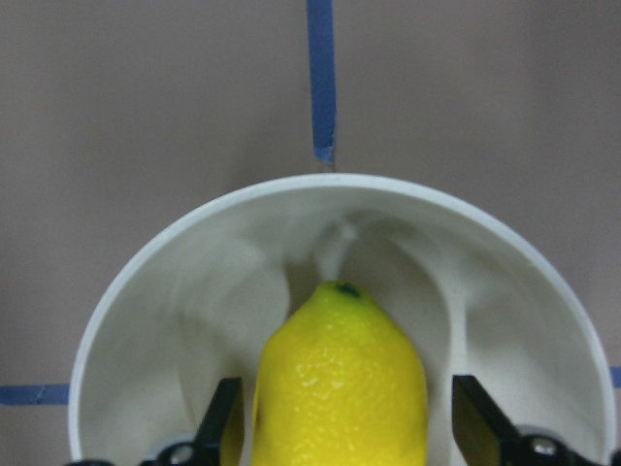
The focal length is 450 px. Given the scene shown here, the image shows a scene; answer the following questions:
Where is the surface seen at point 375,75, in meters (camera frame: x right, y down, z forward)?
(0.024, -0.061, 0.175)

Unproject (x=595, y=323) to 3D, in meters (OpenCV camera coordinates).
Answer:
(0.116, 0.037, 0.185)

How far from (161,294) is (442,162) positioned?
0.116 m

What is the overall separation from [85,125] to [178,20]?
5.7 centimetres

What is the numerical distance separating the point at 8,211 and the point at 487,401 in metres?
0.201

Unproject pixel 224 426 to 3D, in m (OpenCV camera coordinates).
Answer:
(-0.024, 0.053, 0.122)

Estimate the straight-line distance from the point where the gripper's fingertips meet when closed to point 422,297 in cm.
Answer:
5.3

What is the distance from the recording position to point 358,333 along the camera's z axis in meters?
0.142

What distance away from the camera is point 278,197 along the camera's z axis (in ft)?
0.411

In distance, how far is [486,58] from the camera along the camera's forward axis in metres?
0.171

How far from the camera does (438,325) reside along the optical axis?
18.9 centimetres

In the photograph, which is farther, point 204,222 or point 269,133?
point 269,133

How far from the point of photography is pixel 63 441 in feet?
0.691

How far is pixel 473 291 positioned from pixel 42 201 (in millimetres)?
182

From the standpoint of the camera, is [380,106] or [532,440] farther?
[380,106]

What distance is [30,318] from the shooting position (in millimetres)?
201

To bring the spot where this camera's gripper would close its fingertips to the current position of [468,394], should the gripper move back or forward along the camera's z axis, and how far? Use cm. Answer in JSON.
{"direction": "back", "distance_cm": 2.4}

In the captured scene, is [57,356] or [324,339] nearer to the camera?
[324,339]

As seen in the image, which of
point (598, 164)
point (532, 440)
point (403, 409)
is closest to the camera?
point (532, 440)

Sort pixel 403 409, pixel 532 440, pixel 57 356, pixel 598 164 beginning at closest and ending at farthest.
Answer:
pixel 532 440, pixel 403 409, pixel 598 164, pixel 57 356

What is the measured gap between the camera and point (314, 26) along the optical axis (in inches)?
6.81

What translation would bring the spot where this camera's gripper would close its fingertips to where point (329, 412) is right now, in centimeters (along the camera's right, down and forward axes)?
(-0.7, -0.4, -2.5)

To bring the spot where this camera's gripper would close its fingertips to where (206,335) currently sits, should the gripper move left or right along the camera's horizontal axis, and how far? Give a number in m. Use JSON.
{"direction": "left", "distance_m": 0.053}

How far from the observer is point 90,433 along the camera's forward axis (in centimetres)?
13.4

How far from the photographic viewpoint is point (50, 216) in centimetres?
19.3

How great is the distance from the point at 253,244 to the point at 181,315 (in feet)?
0.119

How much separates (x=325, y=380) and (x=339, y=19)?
131 mm
